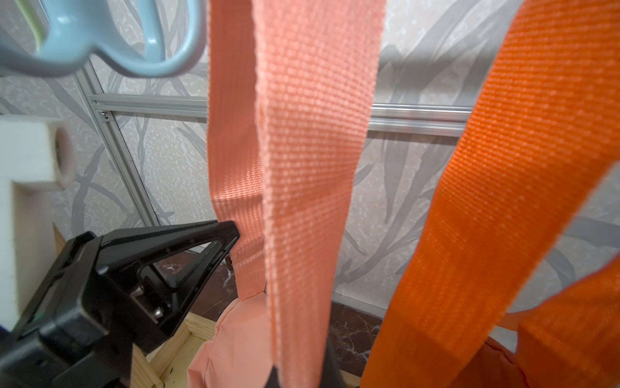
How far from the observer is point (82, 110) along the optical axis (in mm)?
519

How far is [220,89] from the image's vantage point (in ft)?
0.328

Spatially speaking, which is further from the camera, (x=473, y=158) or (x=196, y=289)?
(x=196, y=289)

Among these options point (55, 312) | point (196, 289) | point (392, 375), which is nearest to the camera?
point (55, 312)

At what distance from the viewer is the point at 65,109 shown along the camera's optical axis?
0.492 m

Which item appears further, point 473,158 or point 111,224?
point 111,224

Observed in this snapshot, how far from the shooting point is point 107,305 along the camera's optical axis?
4.36 inches

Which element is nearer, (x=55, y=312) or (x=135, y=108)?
(x=55, y=312)

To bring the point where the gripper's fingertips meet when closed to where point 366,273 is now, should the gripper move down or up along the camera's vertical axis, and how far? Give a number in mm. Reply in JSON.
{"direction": "down", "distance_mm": 109}

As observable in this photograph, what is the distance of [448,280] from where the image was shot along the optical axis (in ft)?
0.275

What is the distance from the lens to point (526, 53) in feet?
0.203

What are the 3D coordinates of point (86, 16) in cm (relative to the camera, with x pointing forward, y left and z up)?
(6.6, 6.6, 5.1)

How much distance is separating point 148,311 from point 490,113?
191 millimetres

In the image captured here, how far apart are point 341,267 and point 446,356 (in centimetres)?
42.0

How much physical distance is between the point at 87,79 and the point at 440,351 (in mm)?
751

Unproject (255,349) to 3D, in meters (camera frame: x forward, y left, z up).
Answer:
(0.299, 0.065, -0.197)

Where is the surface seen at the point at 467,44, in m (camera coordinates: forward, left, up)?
(0.258, -0.195, 0.167)

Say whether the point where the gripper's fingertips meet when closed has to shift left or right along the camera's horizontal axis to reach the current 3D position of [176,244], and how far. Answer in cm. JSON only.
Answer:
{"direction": "left", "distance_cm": 8.3}

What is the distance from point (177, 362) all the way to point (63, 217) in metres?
0.434

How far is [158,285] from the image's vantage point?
0.467ft

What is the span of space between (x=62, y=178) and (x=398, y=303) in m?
0.179

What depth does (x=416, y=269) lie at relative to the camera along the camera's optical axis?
0.099 meters

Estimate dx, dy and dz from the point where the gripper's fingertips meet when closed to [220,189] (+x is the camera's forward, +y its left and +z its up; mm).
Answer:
(49, 55, 54)

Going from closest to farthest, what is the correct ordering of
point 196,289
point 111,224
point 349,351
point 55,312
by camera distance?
point 55,312 < point 196,289 < point 349,351 < point 111,224

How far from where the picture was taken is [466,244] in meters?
0.077

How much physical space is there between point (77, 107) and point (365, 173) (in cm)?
66.8

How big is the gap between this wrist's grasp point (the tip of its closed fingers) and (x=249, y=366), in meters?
0.265
